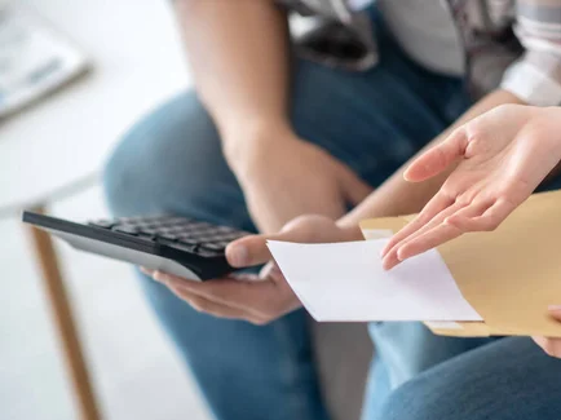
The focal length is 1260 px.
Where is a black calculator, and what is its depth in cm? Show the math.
Location: (149, 243)
Edge pixels: (22, 220), (224, 253)
Size in pixels = sqrt((224 - 22)**2 + (253 - 220)**2) = 205 px
Physical size ~ 17.2 cm
Depth = focal length * physical size / size in pixels = 1260 * 17.2 / 205 = 105.7 cm
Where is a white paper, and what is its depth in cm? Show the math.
Location: (371, 283)
Edge pixels: (278, 265), (480, 317)
Size in pixels = sqrt((480 - 278)**2 + (317 - 265)**2) = 209 px
Physical size ~ 16.5 cm
Depth = focal length * physical size / size in pixels = 1260 * 16.5 / 209 = 99.5 cm
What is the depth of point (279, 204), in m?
1.25
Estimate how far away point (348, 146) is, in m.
1.38
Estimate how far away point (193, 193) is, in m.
1.32
